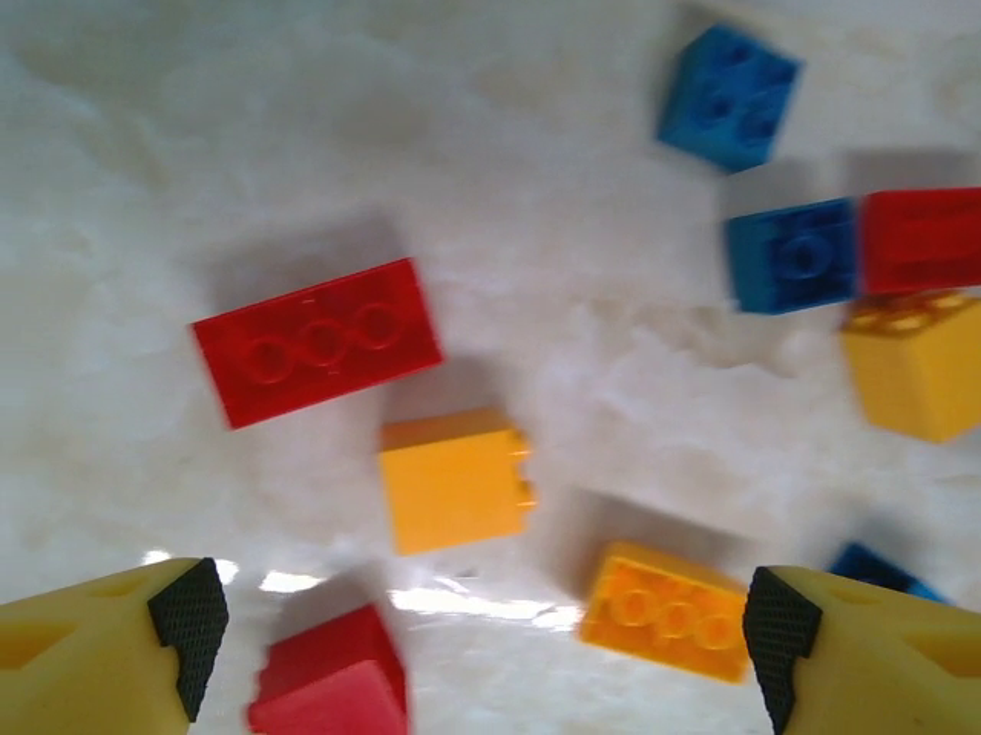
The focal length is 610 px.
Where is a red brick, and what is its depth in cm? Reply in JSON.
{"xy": [920, 239], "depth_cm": 19.3}
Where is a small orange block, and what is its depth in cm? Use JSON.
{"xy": [456, 487], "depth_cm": 17.1}
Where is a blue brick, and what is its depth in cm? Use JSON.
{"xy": [790, 259], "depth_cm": 18.6}
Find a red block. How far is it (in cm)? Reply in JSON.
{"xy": [325, 676], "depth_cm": 17.4}
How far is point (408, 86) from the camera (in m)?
0.18
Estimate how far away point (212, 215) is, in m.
0.18
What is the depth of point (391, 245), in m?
0.19
